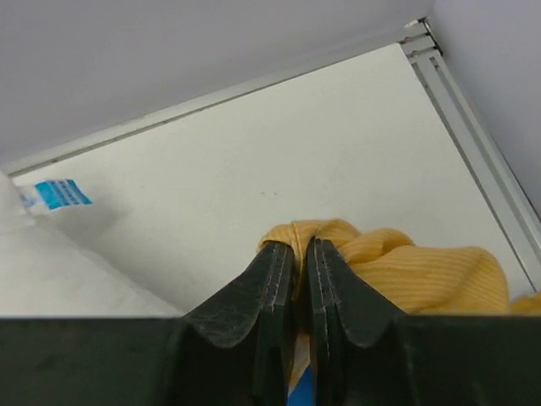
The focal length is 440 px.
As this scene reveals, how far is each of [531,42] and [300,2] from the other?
0.946 feet

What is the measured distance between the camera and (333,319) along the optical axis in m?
0.078

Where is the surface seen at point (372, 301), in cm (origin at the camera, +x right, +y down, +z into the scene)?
(2.0, 2.0, 8.7)

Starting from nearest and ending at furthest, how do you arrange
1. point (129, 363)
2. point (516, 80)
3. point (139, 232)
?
point (129, 363) < point (516, 80) < point (139, 232)

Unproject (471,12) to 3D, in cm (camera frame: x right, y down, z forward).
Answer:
(26.6, -25.2, 54.6)

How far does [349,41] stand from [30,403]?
2.285ft

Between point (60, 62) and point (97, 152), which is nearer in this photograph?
point (60, 62)

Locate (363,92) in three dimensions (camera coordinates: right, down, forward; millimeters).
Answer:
(138, -165, 634)

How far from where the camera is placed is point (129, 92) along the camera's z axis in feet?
2.088

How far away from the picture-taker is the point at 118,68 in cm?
58.7

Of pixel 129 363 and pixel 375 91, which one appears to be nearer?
pixel 129 363

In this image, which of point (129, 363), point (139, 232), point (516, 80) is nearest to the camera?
point (129, 363)

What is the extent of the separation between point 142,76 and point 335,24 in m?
0.288

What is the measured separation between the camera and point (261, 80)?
2.204 feet

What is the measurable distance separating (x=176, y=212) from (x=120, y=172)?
0.380 ft

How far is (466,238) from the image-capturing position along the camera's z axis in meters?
0.538

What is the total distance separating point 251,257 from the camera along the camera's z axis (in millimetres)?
578

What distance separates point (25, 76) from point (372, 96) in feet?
1.516

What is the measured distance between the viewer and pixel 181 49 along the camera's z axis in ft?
1.922

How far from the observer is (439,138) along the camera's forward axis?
0.590 meters

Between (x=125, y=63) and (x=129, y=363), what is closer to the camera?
(x=129, y=363)

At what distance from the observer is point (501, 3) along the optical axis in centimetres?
47.9

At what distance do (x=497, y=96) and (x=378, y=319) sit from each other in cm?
58.3
